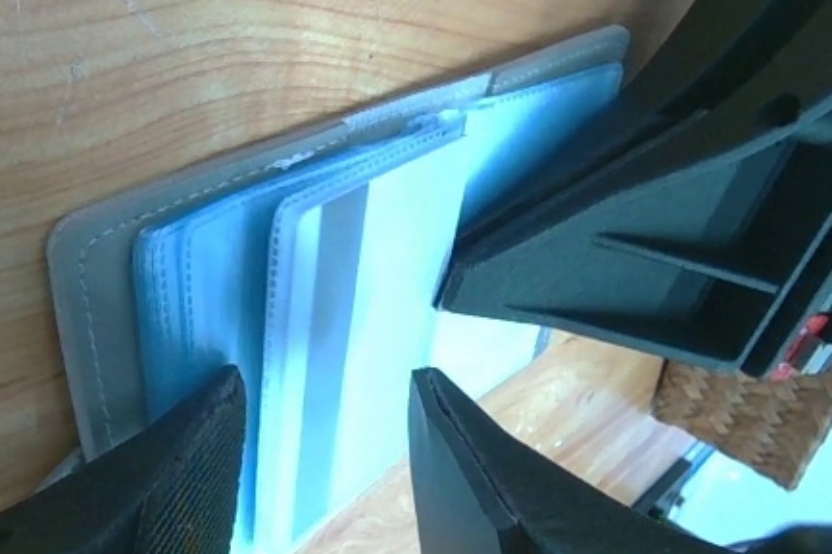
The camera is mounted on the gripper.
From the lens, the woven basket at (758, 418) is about forty-one centimetres away.
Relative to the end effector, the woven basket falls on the right.
